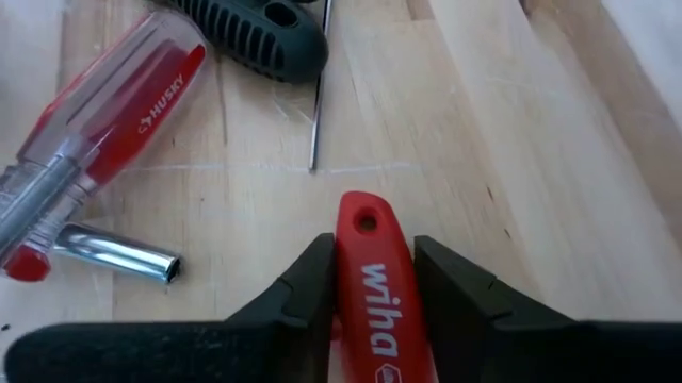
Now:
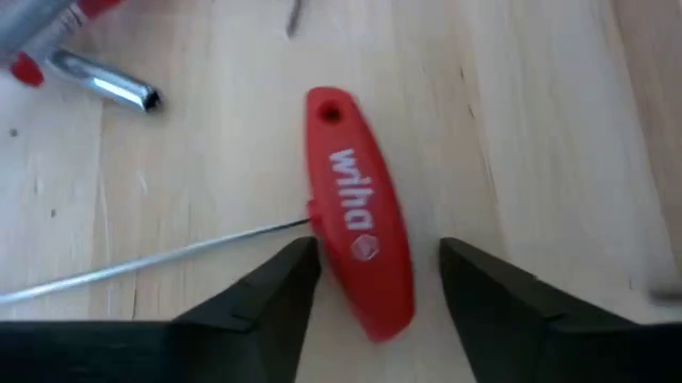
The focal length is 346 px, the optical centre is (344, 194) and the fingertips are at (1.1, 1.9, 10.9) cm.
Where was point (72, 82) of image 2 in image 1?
[79, 259]
